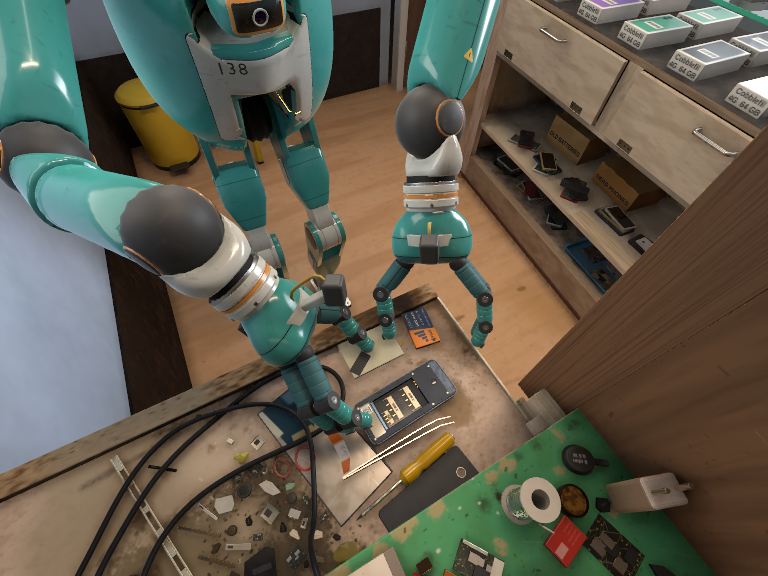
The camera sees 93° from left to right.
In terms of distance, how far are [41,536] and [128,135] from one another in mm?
2214

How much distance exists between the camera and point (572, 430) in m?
0.35

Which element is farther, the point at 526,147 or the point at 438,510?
the point at 526,147

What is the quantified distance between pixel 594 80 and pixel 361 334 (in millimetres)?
1141

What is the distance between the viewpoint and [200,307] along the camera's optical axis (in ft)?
4.82

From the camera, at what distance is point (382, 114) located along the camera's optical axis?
2.29m

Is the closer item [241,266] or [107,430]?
[241,266]

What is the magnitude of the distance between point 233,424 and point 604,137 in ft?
4.18

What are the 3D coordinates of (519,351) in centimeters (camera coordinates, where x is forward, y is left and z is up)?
(140.0, -52.1, -24.4)

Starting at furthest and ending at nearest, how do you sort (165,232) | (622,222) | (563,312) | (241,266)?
(563,312), (622,222), (241,266), (165,232)

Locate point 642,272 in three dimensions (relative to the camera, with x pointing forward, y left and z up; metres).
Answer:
(0.245, -0.174, 0.010)

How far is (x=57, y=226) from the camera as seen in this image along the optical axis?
15.43 inches

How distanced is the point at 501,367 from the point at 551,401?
3.358 ft

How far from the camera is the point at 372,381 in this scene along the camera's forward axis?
441 millimetres

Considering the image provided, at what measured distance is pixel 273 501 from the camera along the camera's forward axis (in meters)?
0.37

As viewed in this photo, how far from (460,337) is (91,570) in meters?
0.44

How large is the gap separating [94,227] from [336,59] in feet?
7.66

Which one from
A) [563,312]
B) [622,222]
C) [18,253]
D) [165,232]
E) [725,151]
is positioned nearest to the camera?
[165,232]

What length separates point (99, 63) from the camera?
1.70 m

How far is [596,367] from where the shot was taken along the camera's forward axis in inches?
12.44

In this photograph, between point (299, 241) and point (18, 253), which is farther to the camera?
point (299, 241)

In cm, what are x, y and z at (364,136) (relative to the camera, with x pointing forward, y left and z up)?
(215.6, 11.6, 89.8)

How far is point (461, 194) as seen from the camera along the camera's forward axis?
1.90 m
